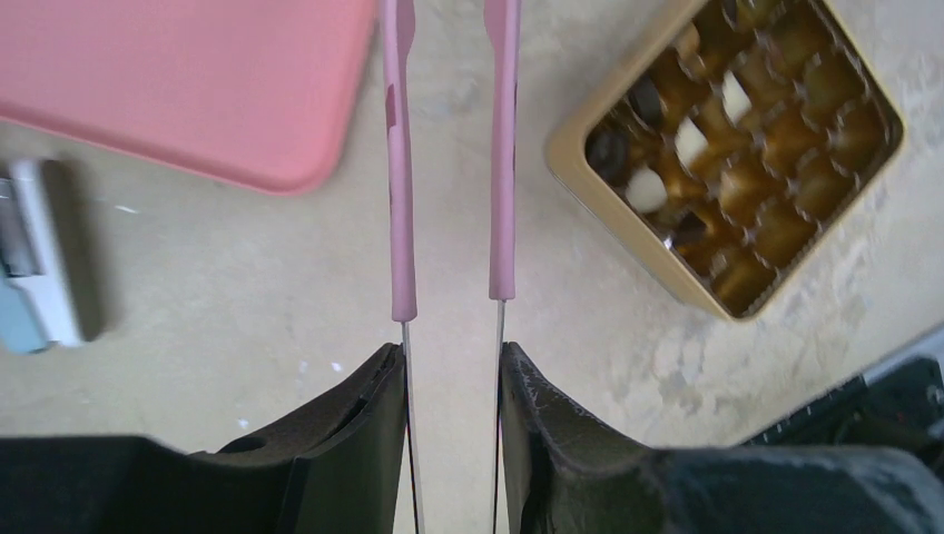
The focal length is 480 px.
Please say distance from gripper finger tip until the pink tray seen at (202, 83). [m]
~0.238 metres

